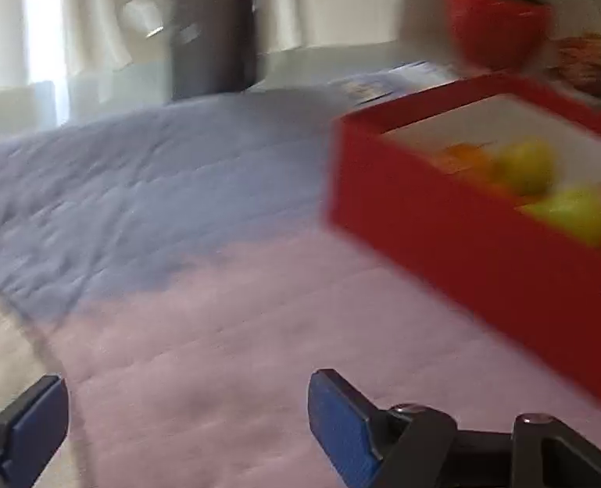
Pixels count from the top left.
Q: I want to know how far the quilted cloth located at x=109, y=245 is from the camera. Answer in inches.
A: 11.5
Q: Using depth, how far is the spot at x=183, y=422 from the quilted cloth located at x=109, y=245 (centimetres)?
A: 12.1
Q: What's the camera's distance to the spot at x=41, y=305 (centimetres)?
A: 24.6
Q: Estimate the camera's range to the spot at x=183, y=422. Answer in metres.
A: 0.208
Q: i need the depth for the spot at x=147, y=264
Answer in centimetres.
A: 28.3
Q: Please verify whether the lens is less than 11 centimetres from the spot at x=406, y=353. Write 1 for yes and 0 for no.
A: 0
